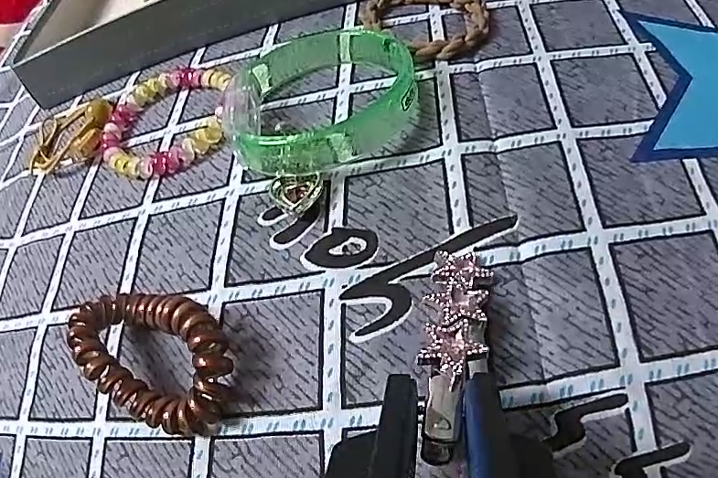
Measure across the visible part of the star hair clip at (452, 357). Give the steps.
Actual size ≈ 1.8 cm
Edge pixels: (419, 353), (486, 362)
Size in the image = √((486 - 419)² + (362 - 353)²) = 68 px
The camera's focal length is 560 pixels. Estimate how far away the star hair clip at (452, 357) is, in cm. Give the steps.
Depth = focal length × actual size / size in the image = 560 × 1.8 / 68 = 14.8 cm
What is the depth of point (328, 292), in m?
0.162
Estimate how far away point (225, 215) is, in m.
0.185
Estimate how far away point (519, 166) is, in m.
0.177
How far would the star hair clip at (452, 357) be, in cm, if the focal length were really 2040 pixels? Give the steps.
Depth = focal length × actual size / size in the image = 2040 × 1.8 / 68 = 54.0 cm
